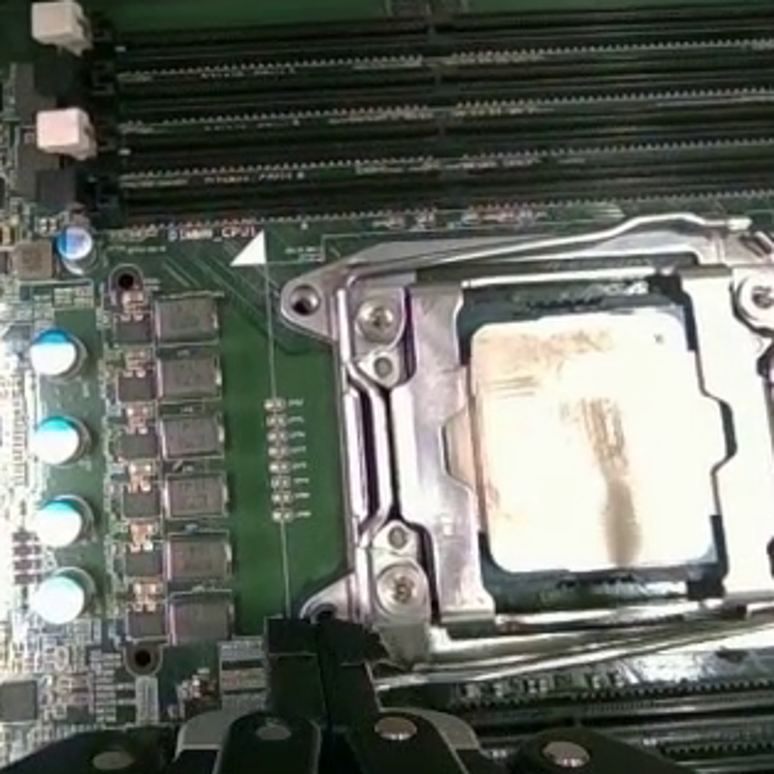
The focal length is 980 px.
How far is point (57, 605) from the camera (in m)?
0.16
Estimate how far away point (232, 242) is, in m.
0.18
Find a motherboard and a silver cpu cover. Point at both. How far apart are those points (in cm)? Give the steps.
Motherboard: pixel (139, 329), depth ≈ 17.7 cm
Silver cpu cover: pixel (582, 457), depth ≈ 16.7 cm
Gap in the image plane ≈ 8.0 cm
Depth gap = 17.7 - 16.7 = 1.0 cm
Straight-line distance = sqrt(gap in the image plane^2 + depth gap^2) = sqrt(8.0^2 + 1.0^2) = 8.1 cm
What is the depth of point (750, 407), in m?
0.17
